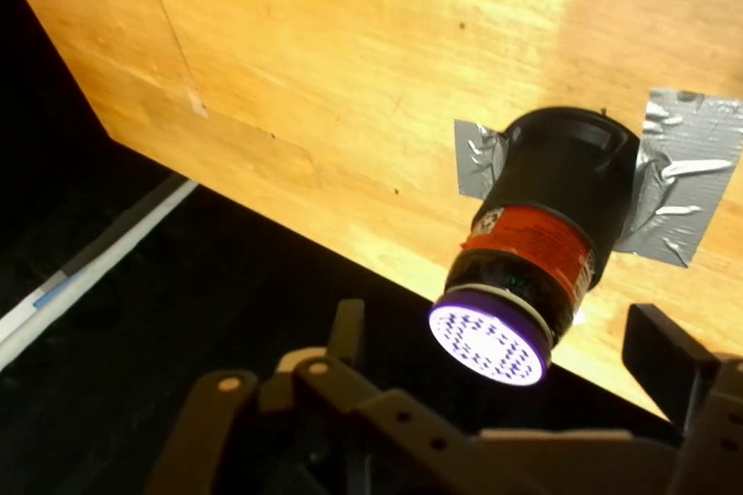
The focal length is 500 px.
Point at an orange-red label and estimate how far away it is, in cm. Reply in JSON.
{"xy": [519, 231], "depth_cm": 26.7}
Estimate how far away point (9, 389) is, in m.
0.764
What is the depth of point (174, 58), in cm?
47.4
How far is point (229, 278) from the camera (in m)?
0.901
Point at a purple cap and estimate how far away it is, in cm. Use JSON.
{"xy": [485, 331], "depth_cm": 25.2}
